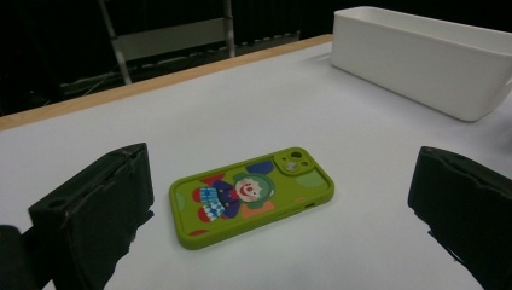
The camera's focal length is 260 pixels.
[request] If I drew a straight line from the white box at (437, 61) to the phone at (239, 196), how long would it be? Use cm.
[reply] ~32 centimeters.
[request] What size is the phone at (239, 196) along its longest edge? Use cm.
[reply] ~15 centimeters.
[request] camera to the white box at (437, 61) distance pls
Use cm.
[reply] ~35 centimeters.
